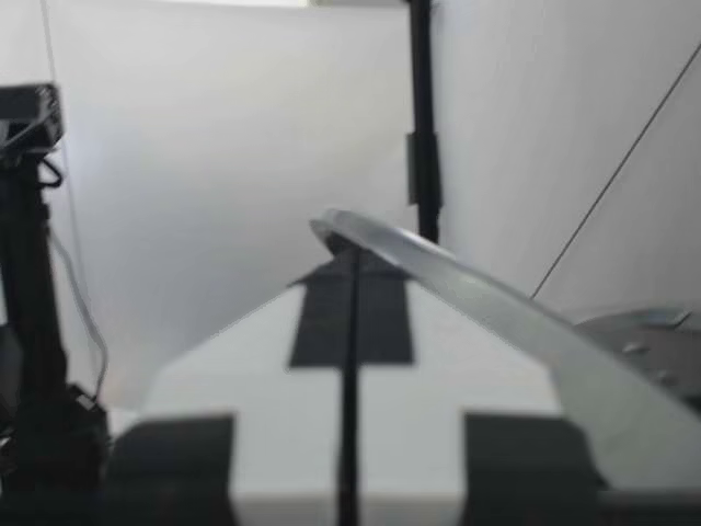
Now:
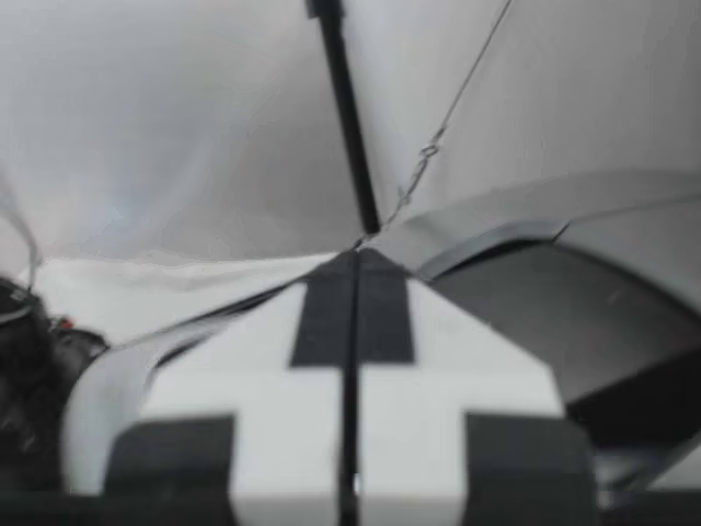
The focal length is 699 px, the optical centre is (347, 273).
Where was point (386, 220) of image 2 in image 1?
hidden
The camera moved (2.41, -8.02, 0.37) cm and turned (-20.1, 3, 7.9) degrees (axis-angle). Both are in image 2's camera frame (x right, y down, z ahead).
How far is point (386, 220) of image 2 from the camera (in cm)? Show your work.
In image 1: hidden, so can't triangulate
Depth by eye ≈ 82.8 cm
